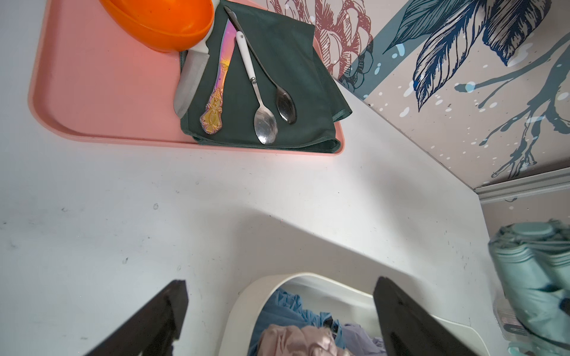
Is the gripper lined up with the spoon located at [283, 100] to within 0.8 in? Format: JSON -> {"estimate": false}
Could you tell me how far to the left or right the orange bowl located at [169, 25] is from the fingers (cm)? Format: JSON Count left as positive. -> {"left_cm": 13.1}
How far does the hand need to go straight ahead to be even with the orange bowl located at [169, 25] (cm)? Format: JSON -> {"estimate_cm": 21.9}
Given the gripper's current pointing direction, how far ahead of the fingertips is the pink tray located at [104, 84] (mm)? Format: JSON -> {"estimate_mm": 157}
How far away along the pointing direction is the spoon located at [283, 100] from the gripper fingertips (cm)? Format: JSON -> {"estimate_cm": 26.4}
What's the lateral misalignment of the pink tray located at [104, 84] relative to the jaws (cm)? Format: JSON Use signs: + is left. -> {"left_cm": 18.0}
